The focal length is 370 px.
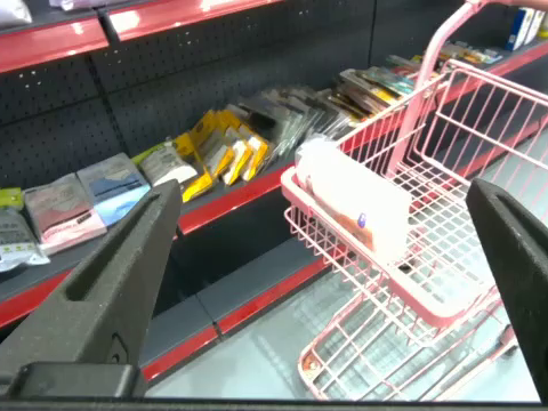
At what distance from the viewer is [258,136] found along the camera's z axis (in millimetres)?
907

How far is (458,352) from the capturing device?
3.538ft

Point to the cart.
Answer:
(422, 196)

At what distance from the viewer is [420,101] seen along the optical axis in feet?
2.24

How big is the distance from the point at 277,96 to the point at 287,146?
8.36 inches

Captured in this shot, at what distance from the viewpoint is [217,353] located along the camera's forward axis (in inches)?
44.42

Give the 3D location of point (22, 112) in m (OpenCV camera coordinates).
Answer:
(-0.527, -0.196, 0.796)

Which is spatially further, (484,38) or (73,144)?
(484,38)

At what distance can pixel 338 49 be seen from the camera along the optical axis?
43.97 inches

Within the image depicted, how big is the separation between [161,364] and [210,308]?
0.20 m

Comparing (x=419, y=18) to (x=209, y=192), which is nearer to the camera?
(x=209, y=192)

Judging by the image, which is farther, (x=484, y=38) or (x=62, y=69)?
(x=484, y=38)

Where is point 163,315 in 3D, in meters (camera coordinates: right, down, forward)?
(-0.321, 0.323, 1.097)

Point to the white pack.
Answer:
(354, 206)

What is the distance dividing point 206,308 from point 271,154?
51.9cm

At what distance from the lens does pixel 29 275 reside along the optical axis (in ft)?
2.47

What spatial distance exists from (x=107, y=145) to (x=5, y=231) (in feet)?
0.95

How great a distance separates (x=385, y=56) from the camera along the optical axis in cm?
122.9

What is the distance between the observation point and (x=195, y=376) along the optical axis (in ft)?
3.59
